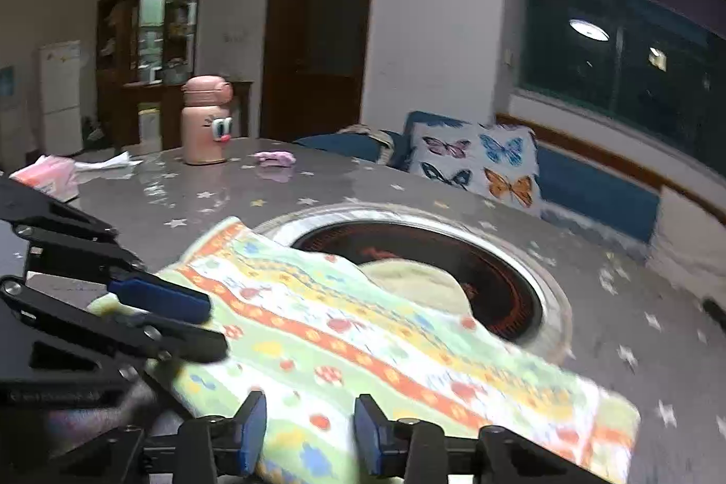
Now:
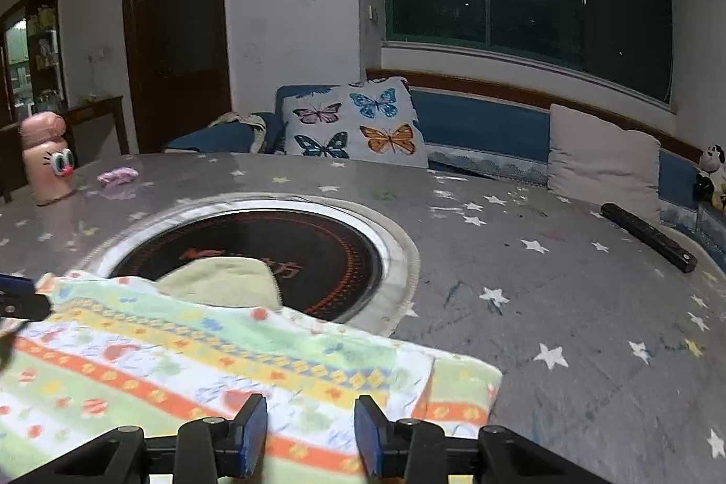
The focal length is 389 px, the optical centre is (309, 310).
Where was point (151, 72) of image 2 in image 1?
[285, 66]
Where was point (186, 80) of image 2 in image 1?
[318, 82]
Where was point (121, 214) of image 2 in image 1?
[286, 194]
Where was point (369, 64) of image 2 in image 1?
[500, 108]
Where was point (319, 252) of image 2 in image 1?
[488, 282]
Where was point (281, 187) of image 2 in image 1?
[443, 212]
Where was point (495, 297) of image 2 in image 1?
[628, 356]
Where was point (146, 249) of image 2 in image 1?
[319, 235]
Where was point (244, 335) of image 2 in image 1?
[452, 338]
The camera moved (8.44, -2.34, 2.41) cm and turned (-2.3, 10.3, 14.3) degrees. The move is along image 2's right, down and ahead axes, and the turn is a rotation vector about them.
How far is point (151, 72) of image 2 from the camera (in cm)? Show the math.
In image 1: (285, 66)
Lens distortion: too large to triangulate
Depth by eye ≈ 221.4 cm
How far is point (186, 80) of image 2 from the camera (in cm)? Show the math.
In image 1: (318, 82)
Lens distortion: too large to triangulate
Depth by eye ≈ 221.8 cm
